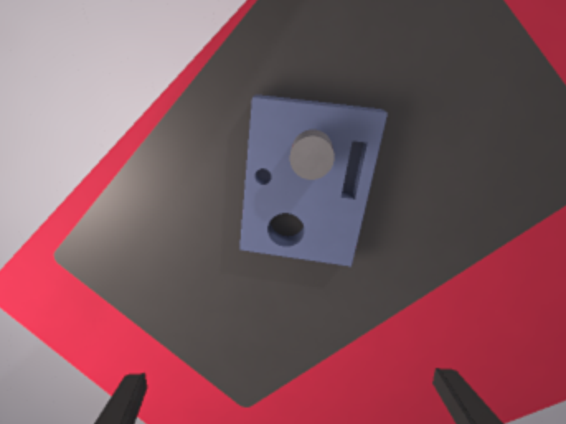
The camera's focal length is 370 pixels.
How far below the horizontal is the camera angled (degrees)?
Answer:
~67 degrees
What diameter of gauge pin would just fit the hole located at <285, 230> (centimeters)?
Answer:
~5.0 centimetres
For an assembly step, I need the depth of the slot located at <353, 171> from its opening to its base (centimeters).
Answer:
~2.7 centimetres
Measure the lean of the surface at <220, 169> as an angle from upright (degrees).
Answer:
~90 degrees
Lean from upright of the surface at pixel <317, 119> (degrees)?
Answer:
~90 degrees
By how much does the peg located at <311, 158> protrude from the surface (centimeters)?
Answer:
~4.1 centimetres
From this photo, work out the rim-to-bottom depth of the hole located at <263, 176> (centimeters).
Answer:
~1.7 centimetres
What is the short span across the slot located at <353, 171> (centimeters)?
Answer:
~1.8 centimetres
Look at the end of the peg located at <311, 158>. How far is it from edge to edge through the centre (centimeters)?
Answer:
~4.9 centimetres
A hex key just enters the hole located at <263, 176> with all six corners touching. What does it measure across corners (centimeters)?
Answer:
~2.2 centimetres
